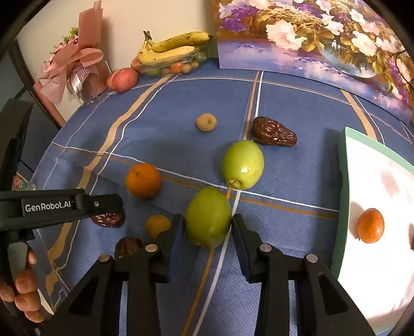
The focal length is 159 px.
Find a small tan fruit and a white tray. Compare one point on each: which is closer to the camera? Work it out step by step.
Small tan fruit: at (206, 122), depth ≈ 19.2 cm
White tray: at (342, 181), depth ≈ 11.9 cm
Comparison: 11.9 < 19.2
Closer to the camera: white tray
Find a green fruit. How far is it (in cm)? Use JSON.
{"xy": [207, 217], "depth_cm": 10.9}
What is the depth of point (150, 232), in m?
0.129
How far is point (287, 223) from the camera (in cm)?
12.7
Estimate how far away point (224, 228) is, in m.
0.111
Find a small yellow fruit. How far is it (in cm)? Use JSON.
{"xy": [157, 225], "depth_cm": 12.9}
